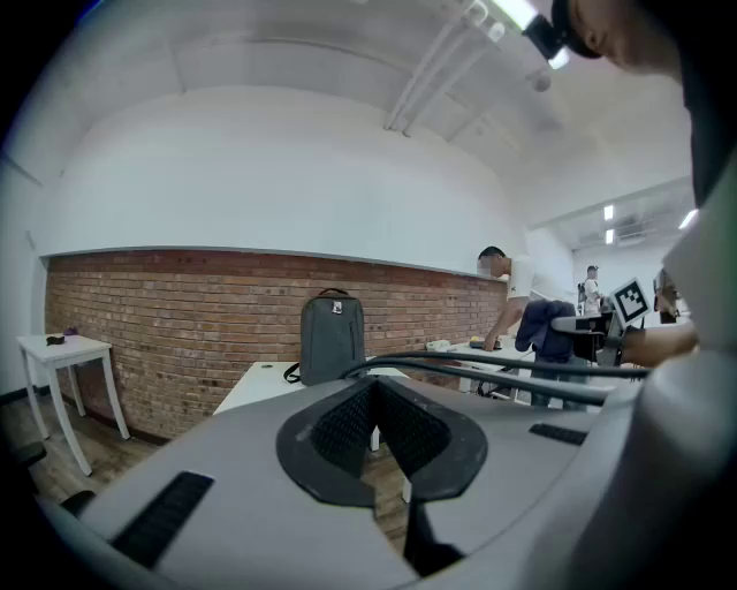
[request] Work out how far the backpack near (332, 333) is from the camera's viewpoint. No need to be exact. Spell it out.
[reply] Seven hundred twenty-two millimetres.
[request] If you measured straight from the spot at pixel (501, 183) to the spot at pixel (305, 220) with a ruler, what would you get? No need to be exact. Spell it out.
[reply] Two thousand five hundred twenty millimetres.
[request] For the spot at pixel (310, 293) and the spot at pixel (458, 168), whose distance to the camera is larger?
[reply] The spot at pixel (458, 168).
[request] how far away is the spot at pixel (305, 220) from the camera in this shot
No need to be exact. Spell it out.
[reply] Nine hundred thirty-six millimetres.
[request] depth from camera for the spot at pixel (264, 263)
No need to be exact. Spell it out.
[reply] Nine hundred eighty millimetres.
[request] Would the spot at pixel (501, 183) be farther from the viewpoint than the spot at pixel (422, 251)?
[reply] Yep.
